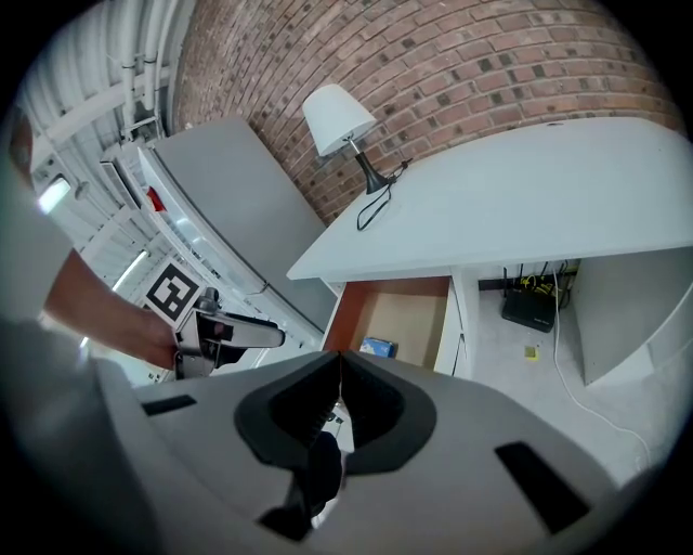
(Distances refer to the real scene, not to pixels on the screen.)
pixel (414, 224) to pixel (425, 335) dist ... 0.26 meters
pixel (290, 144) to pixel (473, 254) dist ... 0.98 meters
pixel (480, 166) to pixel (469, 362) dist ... 0.53 meters
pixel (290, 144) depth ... 0.73 meters
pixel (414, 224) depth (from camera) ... 0.22 meters
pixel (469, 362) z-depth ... 0.40 meters
